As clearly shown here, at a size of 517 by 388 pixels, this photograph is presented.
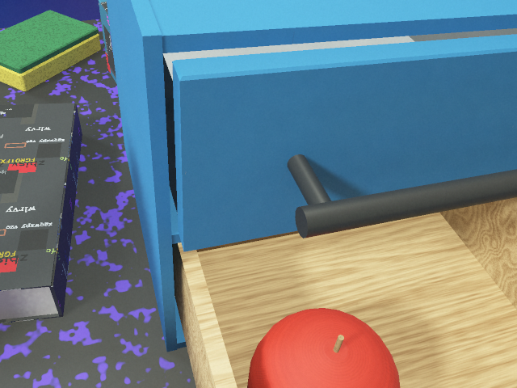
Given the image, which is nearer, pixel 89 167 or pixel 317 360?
pixel 317 360

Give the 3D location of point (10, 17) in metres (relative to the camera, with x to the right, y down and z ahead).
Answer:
(-0.980, -0.697, 1.941)

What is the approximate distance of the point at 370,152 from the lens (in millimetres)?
199

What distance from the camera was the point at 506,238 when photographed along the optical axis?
31.0 centimetres

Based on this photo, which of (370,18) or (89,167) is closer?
(370,18)

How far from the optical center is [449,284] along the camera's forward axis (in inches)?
12.65

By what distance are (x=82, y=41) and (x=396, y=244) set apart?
1.177 ft

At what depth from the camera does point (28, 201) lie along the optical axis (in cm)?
31.0

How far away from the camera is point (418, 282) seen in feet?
1.050

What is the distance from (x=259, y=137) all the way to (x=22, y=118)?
26.8 cm

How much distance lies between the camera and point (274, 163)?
7.32 inches

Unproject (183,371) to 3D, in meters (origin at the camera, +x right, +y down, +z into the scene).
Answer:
(-0.041, 0.098, 0.272)

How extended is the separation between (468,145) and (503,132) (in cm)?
1.8

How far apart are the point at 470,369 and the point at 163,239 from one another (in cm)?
19.1

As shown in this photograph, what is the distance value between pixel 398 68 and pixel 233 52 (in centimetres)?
17.8

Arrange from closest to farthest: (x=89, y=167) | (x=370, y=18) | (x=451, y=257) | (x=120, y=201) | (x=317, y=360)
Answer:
1. (x=370, y=18)
2. (x=317, y=360)
3. (x=451, y=257)
4. (x=120, y=201)
5. (x=89, y=167)

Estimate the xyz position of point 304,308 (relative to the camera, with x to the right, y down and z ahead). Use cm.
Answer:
(2.8, 6.9, 29.8)

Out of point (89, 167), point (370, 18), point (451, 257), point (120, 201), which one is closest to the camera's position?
point (370, 18)

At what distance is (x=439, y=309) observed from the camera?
1.003 ft

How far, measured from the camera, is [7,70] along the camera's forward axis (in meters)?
0.440

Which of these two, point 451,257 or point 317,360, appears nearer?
point 317,360

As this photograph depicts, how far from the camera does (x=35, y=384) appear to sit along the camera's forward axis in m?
0.259

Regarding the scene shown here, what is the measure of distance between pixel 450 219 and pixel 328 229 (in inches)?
8.94
